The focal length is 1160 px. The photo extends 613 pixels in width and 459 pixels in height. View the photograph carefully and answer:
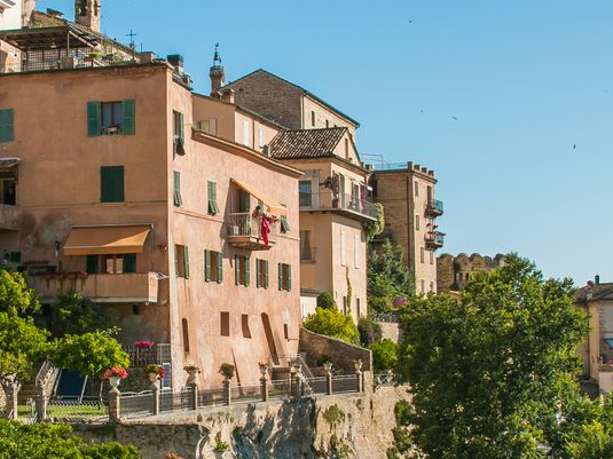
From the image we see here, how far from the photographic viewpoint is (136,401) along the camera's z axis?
30806 millimetres

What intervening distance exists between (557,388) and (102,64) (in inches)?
753

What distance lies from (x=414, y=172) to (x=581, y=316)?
3903cm

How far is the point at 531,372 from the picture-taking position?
36688 mm

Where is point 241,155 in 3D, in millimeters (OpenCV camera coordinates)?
(-2649, -3013, 47051)

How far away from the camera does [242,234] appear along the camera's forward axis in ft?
148

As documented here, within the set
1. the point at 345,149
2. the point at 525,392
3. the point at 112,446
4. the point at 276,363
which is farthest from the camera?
the point at 345,149

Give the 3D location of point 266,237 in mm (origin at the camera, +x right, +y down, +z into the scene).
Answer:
(-1617, 322, 46720)

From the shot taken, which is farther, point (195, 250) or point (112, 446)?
point (195, 250)

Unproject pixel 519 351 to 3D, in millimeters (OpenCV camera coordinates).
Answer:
(6628, 3839, 36810)

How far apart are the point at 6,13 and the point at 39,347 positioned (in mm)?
15350

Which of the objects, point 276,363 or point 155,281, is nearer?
point 155,281

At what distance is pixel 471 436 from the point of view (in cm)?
3603

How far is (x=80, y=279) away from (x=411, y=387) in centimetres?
1173

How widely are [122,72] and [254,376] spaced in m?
13.1

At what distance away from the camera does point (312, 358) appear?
4956cm

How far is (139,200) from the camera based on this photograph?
39352 millimetres

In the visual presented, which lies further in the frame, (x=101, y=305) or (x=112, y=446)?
(x=101, y=305)

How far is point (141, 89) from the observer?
3967 centimetres

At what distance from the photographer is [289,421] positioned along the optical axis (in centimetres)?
3703

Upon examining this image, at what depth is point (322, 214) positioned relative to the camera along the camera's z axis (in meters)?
56.3

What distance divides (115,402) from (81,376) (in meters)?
6.00

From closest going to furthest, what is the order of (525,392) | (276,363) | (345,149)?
(525,392) < (276,363) < (345,149)
